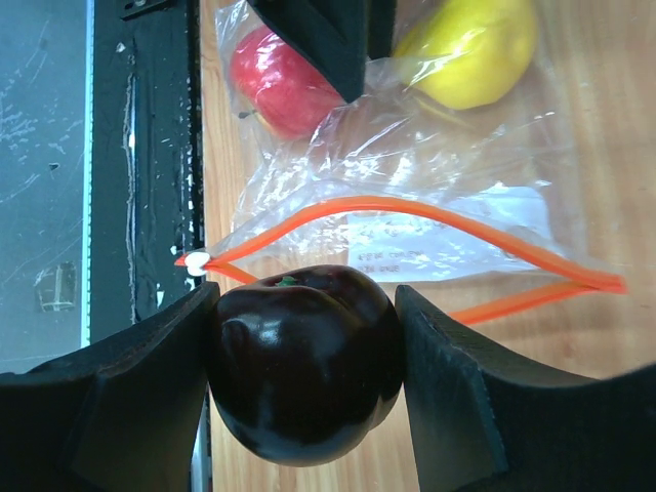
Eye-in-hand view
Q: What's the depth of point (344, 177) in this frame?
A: 12.1 inches
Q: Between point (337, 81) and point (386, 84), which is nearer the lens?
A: point (337, 81)
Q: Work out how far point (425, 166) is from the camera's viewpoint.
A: 11.3 inches
